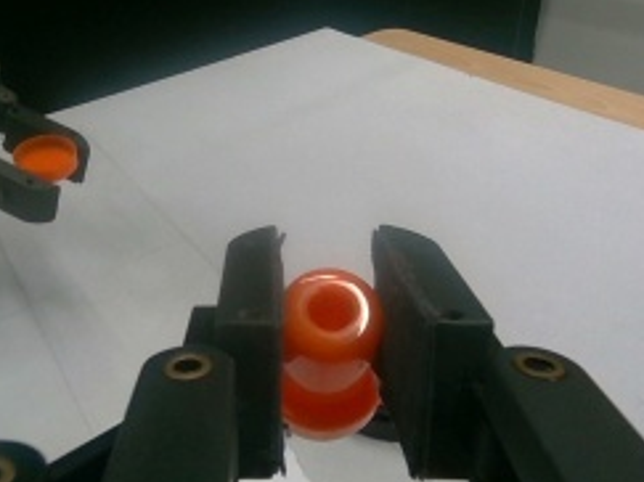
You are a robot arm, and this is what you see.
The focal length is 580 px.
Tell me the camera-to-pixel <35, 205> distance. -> 22.4 cm
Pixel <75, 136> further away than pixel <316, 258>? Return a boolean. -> False
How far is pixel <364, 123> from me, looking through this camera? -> 43.0 cm
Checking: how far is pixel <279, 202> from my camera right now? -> 34.8 cm
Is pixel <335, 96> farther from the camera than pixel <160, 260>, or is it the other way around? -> Pixel <335, 96>
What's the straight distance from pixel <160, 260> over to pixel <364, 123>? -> 19.6 cm
